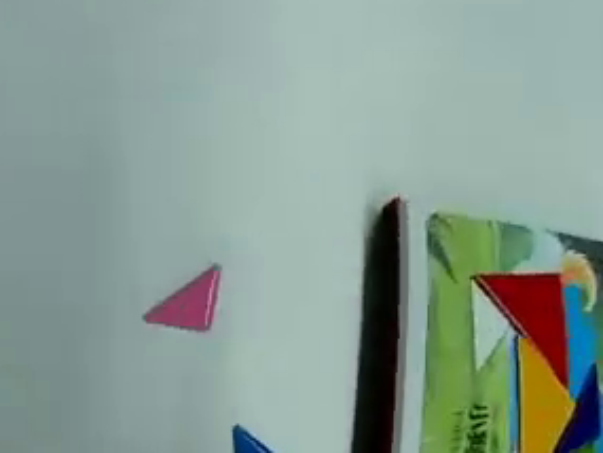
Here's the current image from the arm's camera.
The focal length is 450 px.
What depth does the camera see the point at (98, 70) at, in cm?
Close to 19.8 centimetres.

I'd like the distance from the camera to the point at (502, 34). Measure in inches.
The depth is 10.7 inches.

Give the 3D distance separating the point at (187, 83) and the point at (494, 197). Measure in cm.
approx 17.3 centimetres

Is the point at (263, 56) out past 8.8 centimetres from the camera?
yes

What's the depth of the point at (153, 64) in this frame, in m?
It's 0.206 metres away.

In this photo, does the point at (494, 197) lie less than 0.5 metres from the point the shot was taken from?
yes

